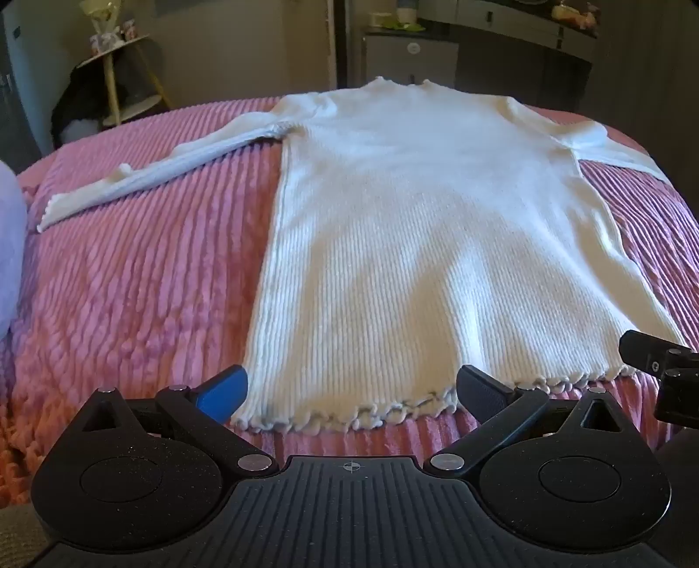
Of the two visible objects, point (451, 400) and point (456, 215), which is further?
point (456, 215)

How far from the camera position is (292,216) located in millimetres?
244

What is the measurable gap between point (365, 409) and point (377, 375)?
0.02m

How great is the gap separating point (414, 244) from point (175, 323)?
0.17m

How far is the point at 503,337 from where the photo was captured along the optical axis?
173 mm

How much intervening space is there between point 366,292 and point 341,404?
71mm

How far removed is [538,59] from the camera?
4.339ft

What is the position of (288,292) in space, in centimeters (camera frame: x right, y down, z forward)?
(-3.9, 0.1, 20.5)

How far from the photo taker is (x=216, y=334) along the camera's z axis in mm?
191

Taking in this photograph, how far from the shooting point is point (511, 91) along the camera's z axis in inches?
60.44

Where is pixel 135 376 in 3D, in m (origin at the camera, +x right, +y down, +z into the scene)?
(-0.133, 0.053, 0.167)

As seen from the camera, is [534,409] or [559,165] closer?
[534,409]

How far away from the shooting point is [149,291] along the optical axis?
21.0cm

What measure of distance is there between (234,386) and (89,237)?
0.909 ft

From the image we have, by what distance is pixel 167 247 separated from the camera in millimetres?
238

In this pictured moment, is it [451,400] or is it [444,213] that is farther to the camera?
[444,213]

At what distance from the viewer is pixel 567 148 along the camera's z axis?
322 mm
